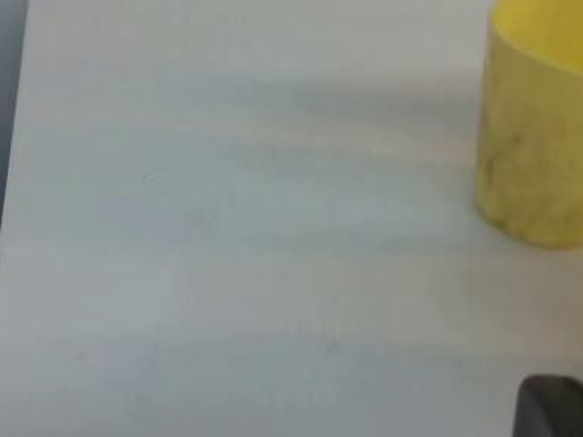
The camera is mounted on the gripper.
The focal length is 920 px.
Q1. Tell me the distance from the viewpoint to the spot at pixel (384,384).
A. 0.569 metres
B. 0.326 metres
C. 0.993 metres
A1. B. 0.326 metres

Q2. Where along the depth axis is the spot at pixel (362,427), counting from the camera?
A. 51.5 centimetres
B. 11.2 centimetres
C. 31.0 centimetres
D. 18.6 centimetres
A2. C. 31.0 centimetres

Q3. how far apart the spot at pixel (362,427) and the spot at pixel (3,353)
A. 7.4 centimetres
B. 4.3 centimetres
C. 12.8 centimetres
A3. C. 12.8 centimetres

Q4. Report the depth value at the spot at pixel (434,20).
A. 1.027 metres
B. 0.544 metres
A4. B. 0.544 metres

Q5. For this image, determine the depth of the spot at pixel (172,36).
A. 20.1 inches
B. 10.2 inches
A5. A. 20.1 inches

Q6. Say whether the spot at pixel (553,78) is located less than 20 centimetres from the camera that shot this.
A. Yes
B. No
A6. B. No

